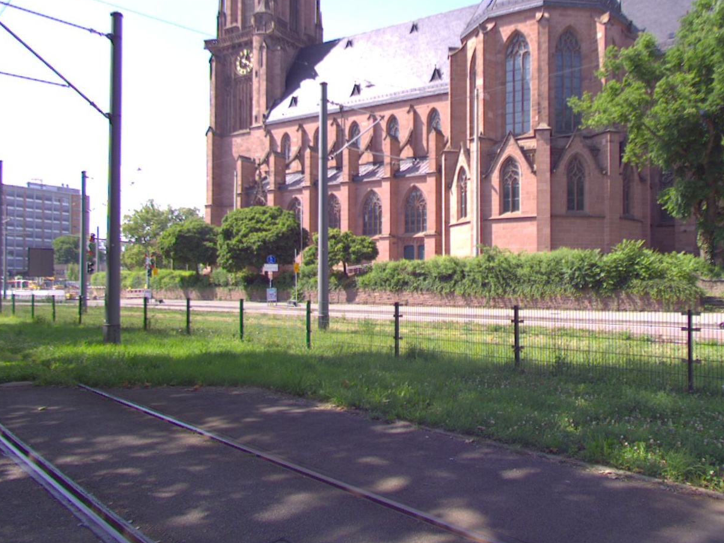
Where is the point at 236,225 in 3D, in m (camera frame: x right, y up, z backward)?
(-10.48, 3.75, -52.06)

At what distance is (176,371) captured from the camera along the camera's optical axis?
9.36 metres

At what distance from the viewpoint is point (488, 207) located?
4205cm

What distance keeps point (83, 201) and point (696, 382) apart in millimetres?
31949

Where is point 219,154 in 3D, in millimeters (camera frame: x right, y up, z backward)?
(-18507, 14990, -81017)

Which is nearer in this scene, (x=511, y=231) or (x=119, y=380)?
(x=119, y=380)

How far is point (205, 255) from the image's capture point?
58525 millimetres

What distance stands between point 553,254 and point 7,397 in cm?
2859

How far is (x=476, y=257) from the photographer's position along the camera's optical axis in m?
37.3

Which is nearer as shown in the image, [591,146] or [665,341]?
[665,341]

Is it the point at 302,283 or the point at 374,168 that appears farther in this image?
the point at 374,168

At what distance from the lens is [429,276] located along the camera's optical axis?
38.6 m

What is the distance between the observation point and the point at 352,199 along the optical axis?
61.9 meters

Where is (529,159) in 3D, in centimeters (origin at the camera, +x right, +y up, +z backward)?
(1172, 764, -4091)

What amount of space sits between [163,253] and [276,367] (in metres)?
52.2

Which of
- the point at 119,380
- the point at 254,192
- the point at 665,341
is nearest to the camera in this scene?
the point at 119,380

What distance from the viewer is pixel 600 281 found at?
30.0 m

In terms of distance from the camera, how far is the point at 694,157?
30140 mm

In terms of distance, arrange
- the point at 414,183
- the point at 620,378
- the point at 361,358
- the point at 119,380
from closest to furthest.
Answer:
the point at 620,378, the point at 119,380, the point at 361,358, the point at 414,183

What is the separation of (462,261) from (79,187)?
2152cm

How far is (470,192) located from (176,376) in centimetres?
3583

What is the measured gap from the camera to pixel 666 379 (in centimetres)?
752

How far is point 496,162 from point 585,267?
13.6 m
